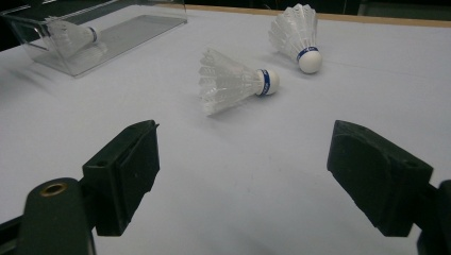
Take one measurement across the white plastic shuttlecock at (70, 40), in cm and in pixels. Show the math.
Actual size ≈ 4.3 cm
Edge pixels: (67, 56), (75, 24)
Size in pixels = √((75 - 67)² + (56 - 24)²) = 33 px
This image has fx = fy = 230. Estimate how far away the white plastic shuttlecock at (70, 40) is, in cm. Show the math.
Depth = focal length × actual size / size in pixels = 230 × 4.3 / 33 = 30.0 cm
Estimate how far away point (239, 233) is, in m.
0.14
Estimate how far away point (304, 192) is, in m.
0.16
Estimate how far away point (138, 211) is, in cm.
15.7
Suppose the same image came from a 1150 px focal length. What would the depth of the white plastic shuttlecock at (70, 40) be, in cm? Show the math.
Depth = focal length × actual size / size in pixels = 1150 × 4.3 / 33 = 149.8 cm
